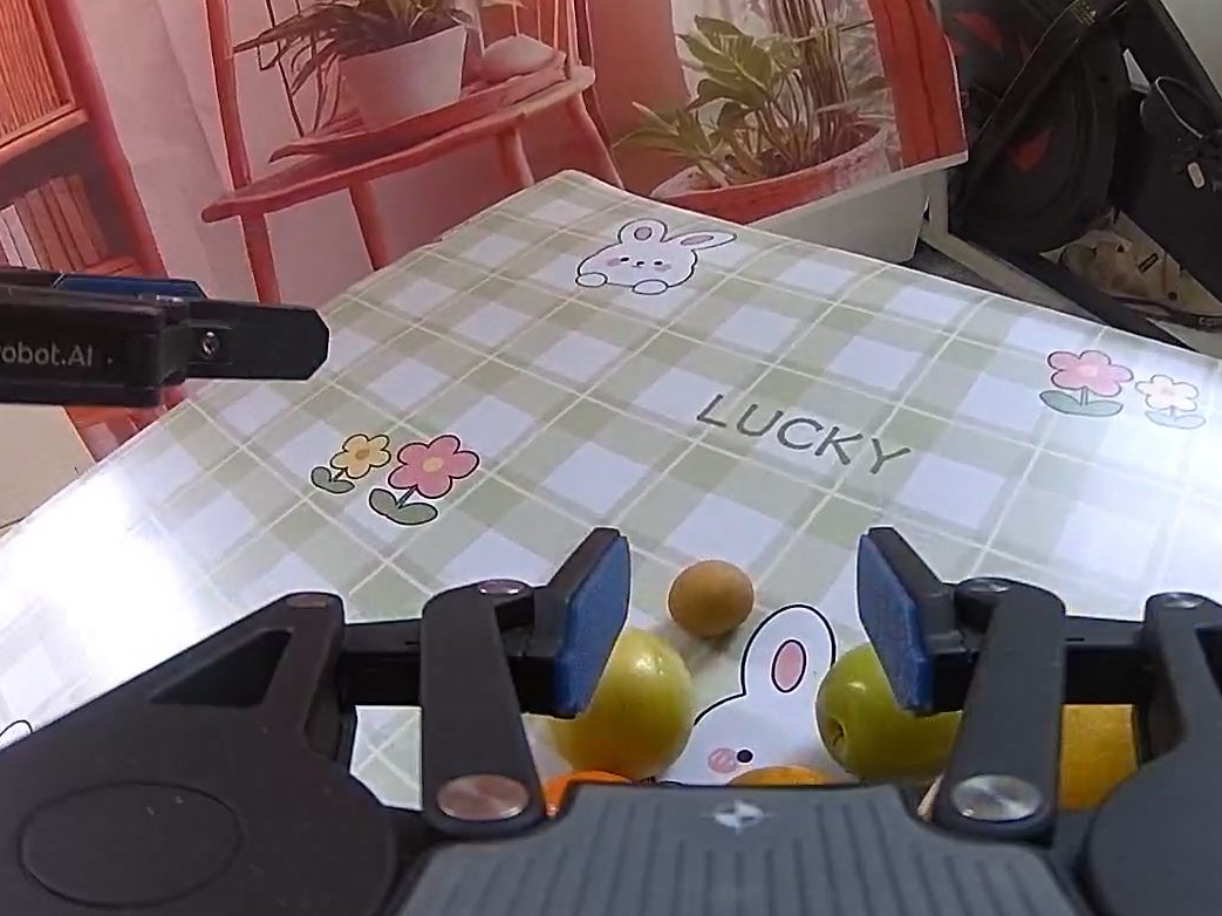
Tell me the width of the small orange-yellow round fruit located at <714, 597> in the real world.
1.1in.

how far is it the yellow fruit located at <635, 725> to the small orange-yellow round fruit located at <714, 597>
2.3in.

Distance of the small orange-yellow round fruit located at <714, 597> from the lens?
10.6in.

